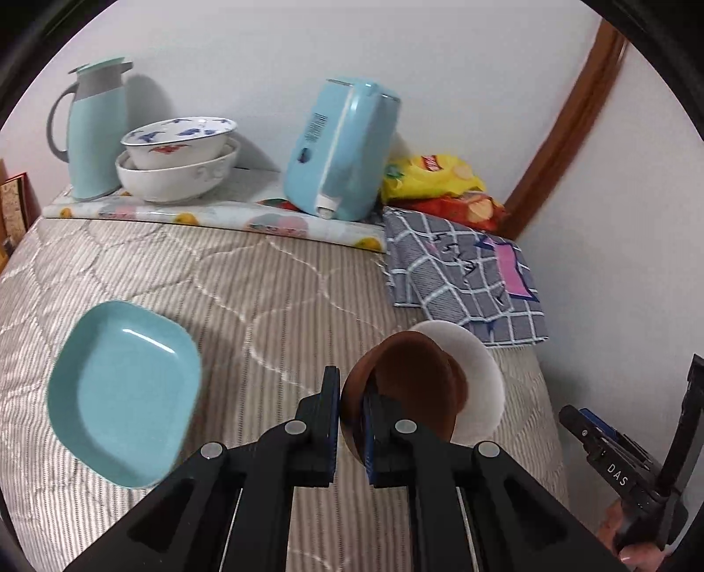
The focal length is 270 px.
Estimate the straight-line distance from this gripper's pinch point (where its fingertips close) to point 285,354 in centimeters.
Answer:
12.9

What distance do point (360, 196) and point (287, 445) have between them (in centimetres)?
34.5

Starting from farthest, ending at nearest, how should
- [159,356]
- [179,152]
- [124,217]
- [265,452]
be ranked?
1. [124,217]
2. [179,152]
3. [159,356]
4. [265,452]

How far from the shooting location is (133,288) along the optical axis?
22.7cm

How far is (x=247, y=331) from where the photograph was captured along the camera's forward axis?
24.7 centimetres

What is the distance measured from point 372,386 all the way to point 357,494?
5.96 inches

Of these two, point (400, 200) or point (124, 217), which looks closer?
point (124, 217)

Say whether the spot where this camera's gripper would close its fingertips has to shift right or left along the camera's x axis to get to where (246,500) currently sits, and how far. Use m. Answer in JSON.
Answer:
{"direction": "left", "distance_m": 0.022}

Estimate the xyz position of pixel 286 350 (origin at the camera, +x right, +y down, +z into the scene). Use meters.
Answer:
(-0.058, 0.042, 0.249)

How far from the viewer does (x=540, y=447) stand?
0.850ft

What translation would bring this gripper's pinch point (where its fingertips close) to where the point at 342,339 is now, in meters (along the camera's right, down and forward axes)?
(-0.005, -0.001, 0.145)

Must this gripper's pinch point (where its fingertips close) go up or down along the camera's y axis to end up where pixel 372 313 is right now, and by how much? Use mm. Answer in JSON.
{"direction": "up", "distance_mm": 26}

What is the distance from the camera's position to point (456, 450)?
6.9 centimetres

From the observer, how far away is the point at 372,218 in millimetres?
405

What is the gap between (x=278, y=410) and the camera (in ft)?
0.70

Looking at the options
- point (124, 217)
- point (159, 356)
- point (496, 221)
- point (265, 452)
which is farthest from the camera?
point (496, 221)

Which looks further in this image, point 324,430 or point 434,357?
point 434,357

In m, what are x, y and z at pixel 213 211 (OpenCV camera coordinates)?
(-0.169, -0.119, 0.297)

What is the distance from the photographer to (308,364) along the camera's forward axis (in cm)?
24.7

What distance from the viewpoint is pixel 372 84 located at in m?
0.21

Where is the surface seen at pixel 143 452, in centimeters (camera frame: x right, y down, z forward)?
(-15.9, 11.5, 14.2)

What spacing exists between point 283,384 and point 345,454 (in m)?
0.08

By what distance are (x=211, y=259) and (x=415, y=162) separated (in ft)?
1.17

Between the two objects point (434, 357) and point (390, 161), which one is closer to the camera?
point (434, 357)

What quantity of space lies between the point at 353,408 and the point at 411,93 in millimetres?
487

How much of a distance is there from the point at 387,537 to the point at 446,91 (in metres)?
0.62

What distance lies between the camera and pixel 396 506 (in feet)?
0.61
